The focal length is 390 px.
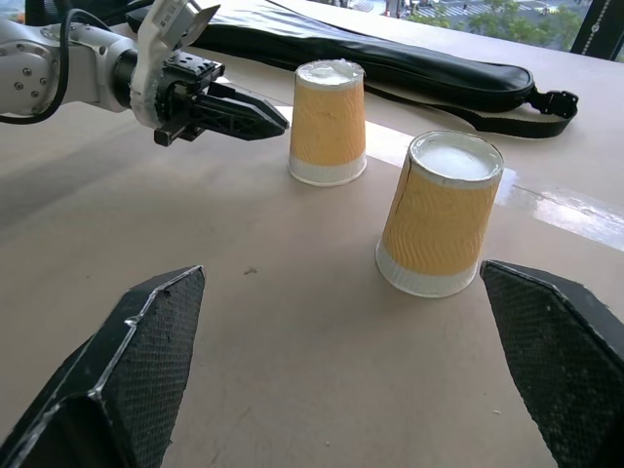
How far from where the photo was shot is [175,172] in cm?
35.3

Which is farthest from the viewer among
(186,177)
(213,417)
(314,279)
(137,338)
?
(186,177)

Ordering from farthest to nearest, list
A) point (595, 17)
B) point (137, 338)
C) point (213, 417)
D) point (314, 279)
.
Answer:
1. point (595, 17)
2. point (314, 279)
3. point (213, 417)
4. point (137, 338)

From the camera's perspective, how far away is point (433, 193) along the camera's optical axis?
0.209 meters

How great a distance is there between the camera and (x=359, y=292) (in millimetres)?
248

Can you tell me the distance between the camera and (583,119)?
0.408 metres

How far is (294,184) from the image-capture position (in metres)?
0.334

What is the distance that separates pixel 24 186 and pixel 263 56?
1.127 ft

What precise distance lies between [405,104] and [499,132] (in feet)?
0.360

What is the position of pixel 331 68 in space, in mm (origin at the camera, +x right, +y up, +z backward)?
(19, 135, -309)

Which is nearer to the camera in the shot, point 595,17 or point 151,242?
point 151,242

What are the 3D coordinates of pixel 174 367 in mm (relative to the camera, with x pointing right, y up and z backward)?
(-28, -28, -81)

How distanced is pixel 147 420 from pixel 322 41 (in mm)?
506

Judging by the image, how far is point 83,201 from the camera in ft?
1.070

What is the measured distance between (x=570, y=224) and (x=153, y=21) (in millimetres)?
339

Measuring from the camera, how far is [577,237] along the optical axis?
27.5 centimetres

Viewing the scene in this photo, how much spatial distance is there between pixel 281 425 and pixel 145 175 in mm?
257

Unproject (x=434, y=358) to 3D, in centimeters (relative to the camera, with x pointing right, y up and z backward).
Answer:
(7.1, -6.9, -21.3)

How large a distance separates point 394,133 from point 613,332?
0.355 m

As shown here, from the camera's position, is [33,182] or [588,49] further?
[588,49]

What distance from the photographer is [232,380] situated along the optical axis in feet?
0.679

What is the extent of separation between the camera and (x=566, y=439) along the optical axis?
0.227 feet

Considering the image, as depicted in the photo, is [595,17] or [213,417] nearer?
[213,417]
